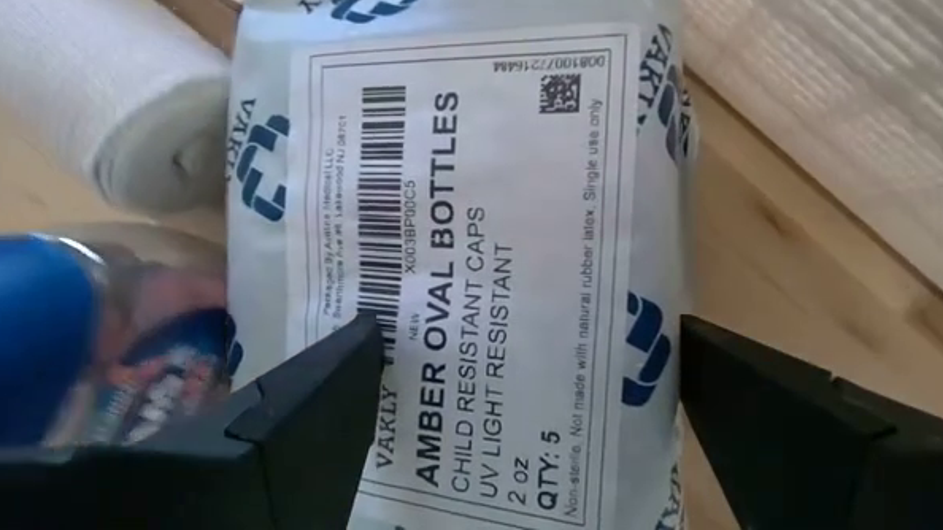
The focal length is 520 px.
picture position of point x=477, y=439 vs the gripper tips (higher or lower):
lower
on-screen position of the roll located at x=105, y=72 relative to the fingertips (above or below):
above
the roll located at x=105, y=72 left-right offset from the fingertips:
103 millimeters to the left
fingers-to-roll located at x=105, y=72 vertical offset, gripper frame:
53 millimeters up
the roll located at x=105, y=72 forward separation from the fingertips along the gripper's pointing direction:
35 millimeters
